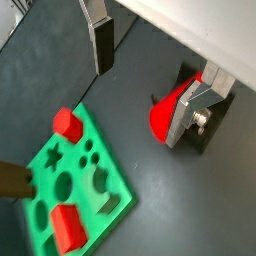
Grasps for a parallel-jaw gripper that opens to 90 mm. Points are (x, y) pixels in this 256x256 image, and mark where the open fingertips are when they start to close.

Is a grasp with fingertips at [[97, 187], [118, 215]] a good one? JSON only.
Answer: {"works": false, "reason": "finger_hits_object"}

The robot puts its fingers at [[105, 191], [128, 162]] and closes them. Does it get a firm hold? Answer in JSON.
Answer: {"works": false, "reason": "finger_hits_object"}

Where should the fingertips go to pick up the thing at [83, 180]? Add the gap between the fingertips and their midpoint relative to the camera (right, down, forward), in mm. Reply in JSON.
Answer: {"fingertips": [[87, 204], [111, 179]], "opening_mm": 61, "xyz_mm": [-50, 93, 306]}

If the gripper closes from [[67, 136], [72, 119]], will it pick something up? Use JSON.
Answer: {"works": false, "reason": "too_narrow"}

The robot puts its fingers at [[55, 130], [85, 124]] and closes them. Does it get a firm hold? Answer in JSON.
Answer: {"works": true}

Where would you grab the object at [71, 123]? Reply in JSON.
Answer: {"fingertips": [[63, 144], [78, 110]]}

